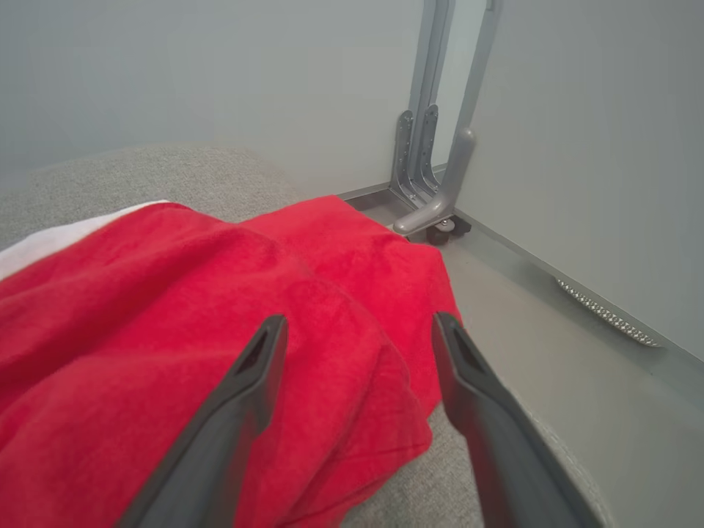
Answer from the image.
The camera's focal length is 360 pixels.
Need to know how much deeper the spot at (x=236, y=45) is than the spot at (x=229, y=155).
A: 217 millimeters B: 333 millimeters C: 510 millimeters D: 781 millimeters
A
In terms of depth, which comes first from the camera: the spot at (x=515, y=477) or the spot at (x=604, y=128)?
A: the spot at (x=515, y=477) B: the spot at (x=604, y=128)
A
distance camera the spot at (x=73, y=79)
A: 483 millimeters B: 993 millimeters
A
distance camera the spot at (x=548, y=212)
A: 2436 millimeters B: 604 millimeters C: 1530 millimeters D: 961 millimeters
B
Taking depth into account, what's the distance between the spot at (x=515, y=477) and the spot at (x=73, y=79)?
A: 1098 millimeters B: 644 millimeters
B
